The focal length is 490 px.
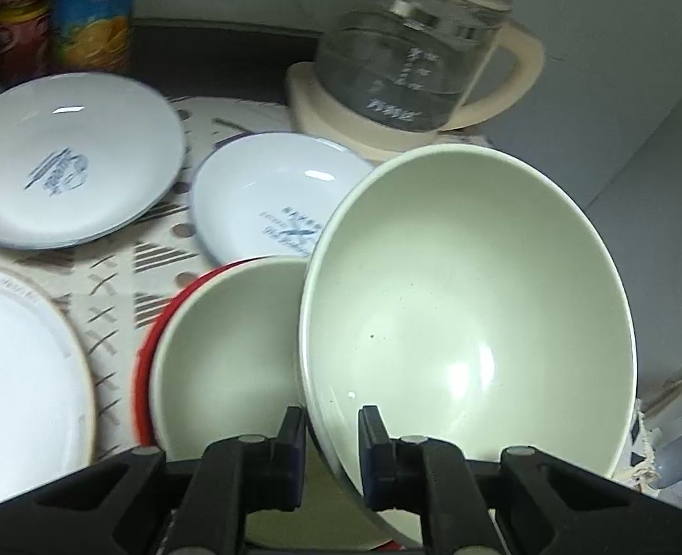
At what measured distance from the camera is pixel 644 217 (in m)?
0.908

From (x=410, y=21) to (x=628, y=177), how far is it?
2.726ft

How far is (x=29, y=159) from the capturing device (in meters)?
0.337

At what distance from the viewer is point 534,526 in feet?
0.232

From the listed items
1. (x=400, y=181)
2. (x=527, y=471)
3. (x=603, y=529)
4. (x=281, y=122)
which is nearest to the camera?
(x=603, y=529)

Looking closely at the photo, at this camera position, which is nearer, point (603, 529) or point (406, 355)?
point (603, 529)

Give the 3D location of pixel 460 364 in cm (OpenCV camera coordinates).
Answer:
(5.3, 3.8, 21.0)

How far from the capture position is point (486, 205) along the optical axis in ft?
0.625

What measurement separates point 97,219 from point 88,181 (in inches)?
1.63

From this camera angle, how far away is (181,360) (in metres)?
0.212

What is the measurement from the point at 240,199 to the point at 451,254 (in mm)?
221

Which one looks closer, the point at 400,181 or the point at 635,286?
the point at 400,181

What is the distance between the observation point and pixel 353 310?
0.193m

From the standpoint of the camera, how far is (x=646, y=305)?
2.996ft

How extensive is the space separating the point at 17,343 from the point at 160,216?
5.87 inches

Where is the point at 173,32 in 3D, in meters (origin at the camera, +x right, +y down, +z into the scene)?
(-0.176, -0.262, 0.449)

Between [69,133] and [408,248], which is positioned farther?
[69,133]

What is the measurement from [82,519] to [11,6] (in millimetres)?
453

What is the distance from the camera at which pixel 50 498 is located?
0.226 feet

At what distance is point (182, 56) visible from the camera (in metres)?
0.456

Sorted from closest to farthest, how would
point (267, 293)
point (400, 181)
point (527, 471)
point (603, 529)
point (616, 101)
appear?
point (603, 529), point (527, 471), point (400, 181), point (267, 293), point (616, 101)

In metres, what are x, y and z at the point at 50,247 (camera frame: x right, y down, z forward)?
(-0.192, -0.022, 0.281)
